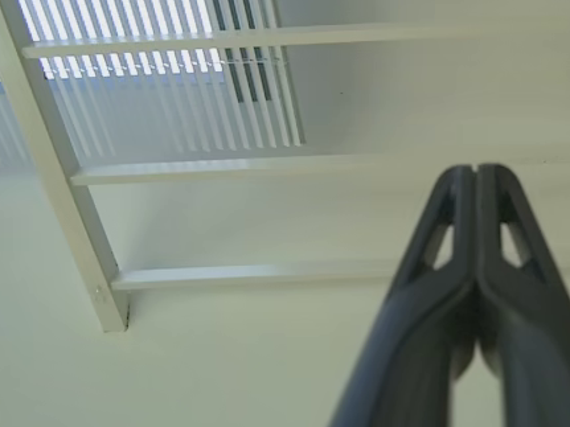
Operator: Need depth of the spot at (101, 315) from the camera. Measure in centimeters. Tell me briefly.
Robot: Approximately 121.3 centimetres.
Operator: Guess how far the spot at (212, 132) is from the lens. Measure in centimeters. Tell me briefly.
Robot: 112.9 centimetres, roughly.
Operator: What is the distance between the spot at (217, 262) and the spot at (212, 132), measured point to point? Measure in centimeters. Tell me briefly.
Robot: About 21.8 centimetres.
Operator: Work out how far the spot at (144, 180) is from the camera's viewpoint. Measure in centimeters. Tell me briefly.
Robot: About 111.5 centimetres from the camera.
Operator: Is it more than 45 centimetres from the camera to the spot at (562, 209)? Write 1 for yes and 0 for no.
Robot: 1
